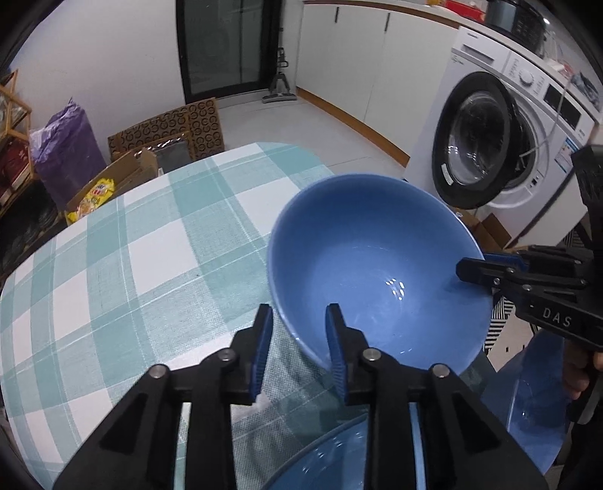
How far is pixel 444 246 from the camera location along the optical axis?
0.18 metres

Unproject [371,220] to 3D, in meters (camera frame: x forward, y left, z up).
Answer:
(0.206, -0.067, 0.028)

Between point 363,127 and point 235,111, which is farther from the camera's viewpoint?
point 235,111

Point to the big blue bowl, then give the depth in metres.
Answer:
[377,264], 0.213 metres

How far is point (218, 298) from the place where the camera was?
0.20 meters

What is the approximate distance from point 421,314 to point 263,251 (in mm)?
166

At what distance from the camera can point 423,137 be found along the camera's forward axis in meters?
0.81

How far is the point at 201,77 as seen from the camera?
114.6 cm

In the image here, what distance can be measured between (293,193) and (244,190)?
0.06 meters

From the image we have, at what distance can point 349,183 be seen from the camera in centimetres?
18.5

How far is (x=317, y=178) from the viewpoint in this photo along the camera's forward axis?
12.06 inches

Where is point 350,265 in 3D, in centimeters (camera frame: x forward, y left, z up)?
(21.0, -4.7, -1.4)

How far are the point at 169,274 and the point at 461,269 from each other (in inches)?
10.52

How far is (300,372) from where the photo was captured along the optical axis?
0.565 ft

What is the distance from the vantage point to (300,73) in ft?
4.61

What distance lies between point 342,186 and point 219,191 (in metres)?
0.17

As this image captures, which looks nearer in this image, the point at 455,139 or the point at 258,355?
the point at 258,355

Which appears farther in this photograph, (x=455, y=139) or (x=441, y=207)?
(x=455, y=139)

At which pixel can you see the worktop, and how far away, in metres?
[150, 264], 0.214 metres
